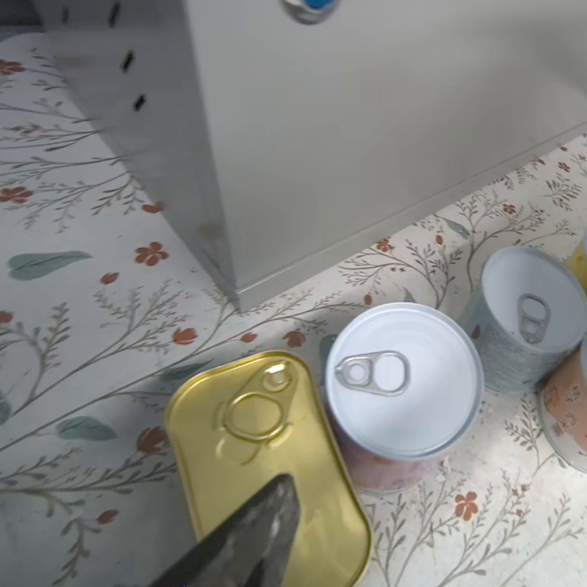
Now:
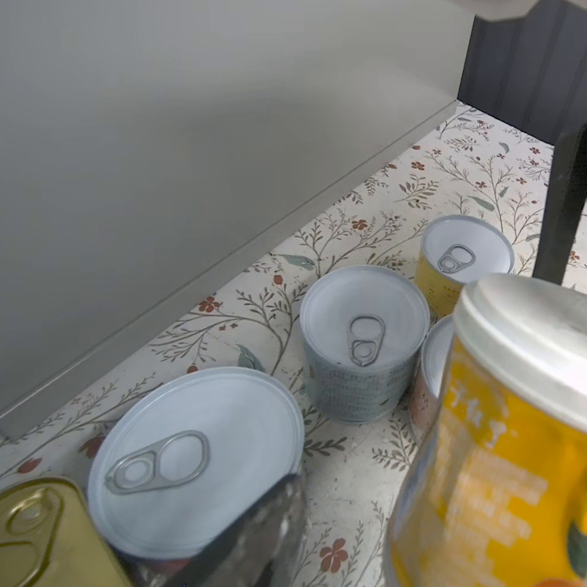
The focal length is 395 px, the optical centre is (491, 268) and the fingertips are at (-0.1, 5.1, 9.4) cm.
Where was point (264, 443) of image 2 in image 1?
[451, 382]
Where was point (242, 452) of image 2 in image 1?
[434, 384]
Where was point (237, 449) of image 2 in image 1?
[430, 380]
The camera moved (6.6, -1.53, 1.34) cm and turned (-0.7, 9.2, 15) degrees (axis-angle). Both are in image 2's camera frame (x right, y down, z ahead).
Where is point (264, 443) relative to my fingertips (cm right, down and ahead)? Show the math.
Same point in image 1: (451, 382)
Lens distortion: small
With the camera's turn undone = (451, 382) rotated by (0.7, -9.2, -15) degrees = (418, 394)
Parallax in x = 418 - 264 = 154 px
Pixels from centre = 418 - 491 = -73 px
Depth = (focal length · move right - pixels from centre · move ahead) / parallax = (395 · 6.6 - (-73) · 1.34) / 154 = (2607 - (-97.82)) / 154 = 2704.82 / 154 = 17.6 cm
Right of the camera ≈ -10.1 cm
Down from the camera ≈ 7.3 cm
From the fingertips = (right, down, depth) - fingertips = (-10.1, 7.3, 17.6) - (-0.1, 5.1, 9.4) = (-10.0, 2.2, 8.2) cm
Between the fingers? no
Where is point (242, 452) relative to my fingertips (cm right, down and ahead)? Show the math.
Same point in image 1: (434, 384)
Lens distortion: small
With the camera's turn undone = (434, 384) rotated by (0.7, -9.2, -15) degrees = (401, 402)
Parallax in x = 401 - 242 = 159 px
Pixels from centre = 401 - 491 = -90 px
Depth = (focal length · move right - pixels from centre · move ahead) / parallax = (395 · 6.6 - (-90) · 1.34) / 159 = (2607 - (-120.6)) / 159 = 2727.6 / 159 = 17.2 cm
Right of the camera ≈ -10.9 cm
Down from the camera ≈ 7.5 cm
From the fingertips = (right, down, depth) - fingertips = (-10.9, 7.5, 17.2) - (-0.1, 5.1, 9.4) = (-10.8, 2.4, 7.8) cm
Between the fingers? no
